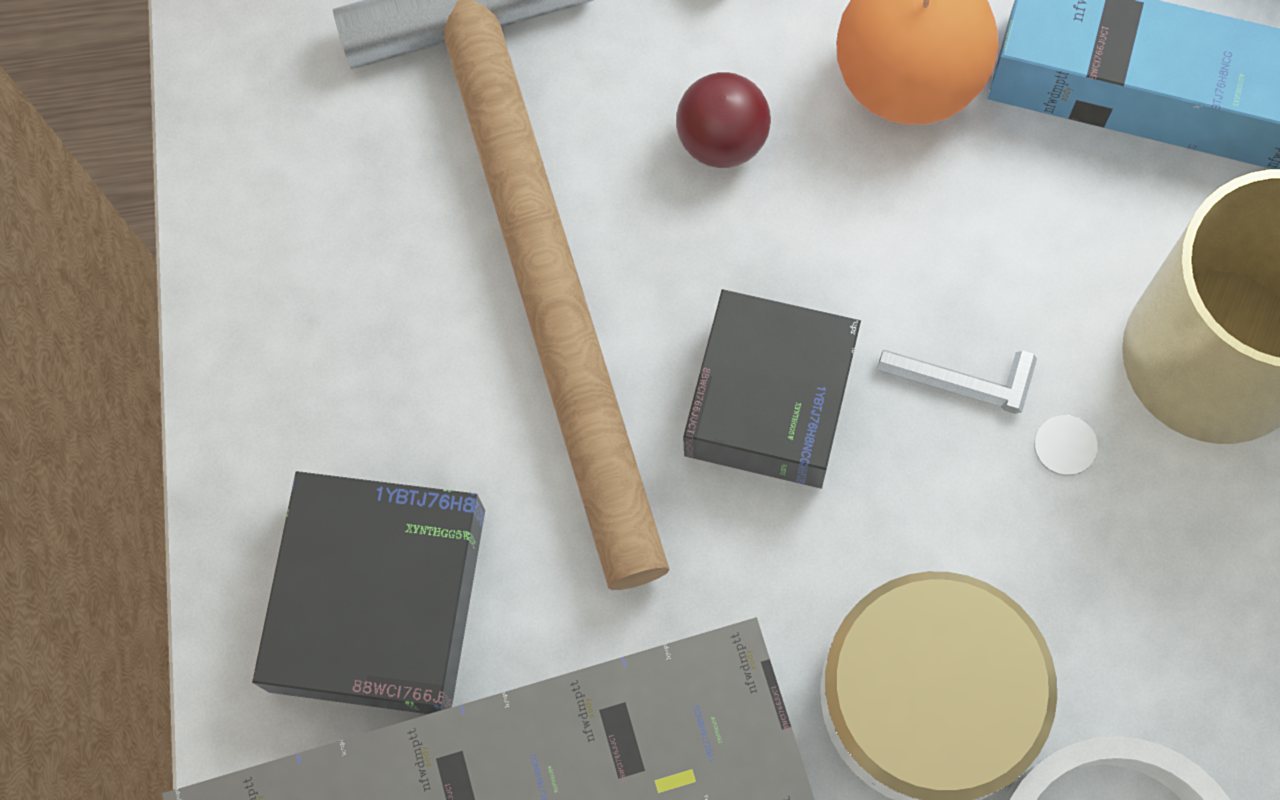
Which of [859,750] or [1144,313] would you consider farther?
[1144,313]

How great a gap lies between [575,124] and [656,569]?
20.5 cm

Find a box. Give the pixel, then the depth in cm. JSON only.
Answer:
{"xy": [370, 593], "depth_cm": 65.1}

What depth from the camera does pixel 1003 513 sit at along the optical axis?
0.679 meters

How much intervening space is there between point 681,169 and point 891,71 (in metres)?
0.100

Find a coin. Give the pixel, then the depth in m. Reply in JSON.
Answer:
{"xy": [1065, 445], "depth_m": 0.685}

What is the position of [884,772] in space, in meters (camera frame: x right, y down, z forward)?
(0.088, 0.134, 0.617)

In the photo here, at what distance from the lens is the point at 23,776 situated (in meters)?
1.142

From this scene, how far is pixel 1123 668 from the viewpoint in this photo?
0.659 meters

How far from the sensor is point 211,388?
2.324ft

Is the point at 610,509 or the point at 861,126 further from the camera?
the point at 861,126

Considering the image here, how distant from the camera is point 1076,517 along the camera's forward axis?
26.67 inches

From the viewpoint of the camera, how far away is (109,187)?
1.785m

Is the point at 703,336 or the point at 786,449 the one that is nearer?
the point at 786,449

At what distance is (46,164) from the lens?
134.0 centimetres

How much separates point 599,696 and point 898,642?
112 millimetres

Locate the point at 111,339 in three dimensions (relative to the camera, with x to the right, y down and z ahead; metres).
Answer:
(-0.449, -0.051, 1.452)

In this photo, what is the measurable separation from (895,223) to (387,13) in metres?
0.234

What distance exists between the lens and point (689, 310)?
711 mm
